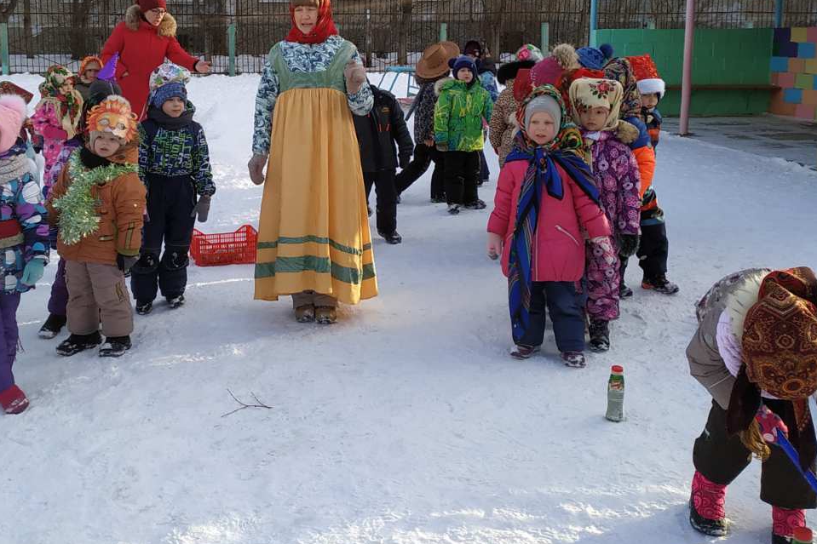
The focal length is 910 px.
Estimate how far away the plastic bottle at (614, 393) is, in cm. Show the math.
Edges: (616, 364), (614, 422)
Actual size ≈ 26.8 cm
Size in pixels = sqrt((616 - 614)^2 + (422 - 364)^2) = 58 px
Distance from the camera = focal length * actual size / size in pixels = 910 * 26.8 / 58 = 420.5 cm
